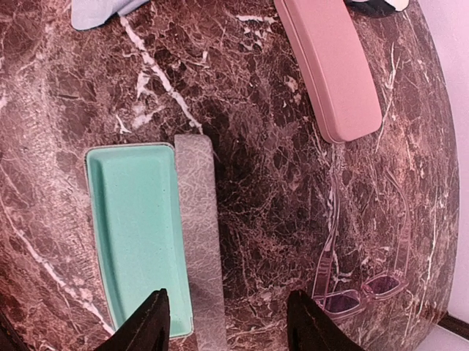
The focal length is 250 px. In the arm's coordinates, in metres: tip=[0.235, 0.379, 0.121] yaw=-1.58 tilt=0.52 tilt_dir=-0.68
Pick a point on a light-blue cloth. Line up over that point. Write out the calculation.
Light-blue cloth: pixel (90, 14)
Spot straight below the gripper: (213, 282)
Error right in the image ≈ -0.083 m
Error up in the image ≈ 0.179 m
Image right, in the arm's axes = (cos(yaw), sin(yaw)) = (cos(-1.58), sin(-1.58)) = (-0.009, -1.000)
Image up, in the arm's axes = (-sin(yaw), cos(yaw)) = (1.000, -0.009)
Move = error right * image right + error up * image up = -0.083 * (-0.009, -1.000) + 0.179 * (1.000, -0.009) = (0.180, 0.081) m
Goal = tip + move = (0.235, 0.379) + (0.180, 0.081) = (0.415, 0.460) m
Length of the move = sqrt(0.180^2 + 0.081^2) = 0.197 m
Lined up before the move (within 0.02 m)? 0.197 >= 0.02, so no
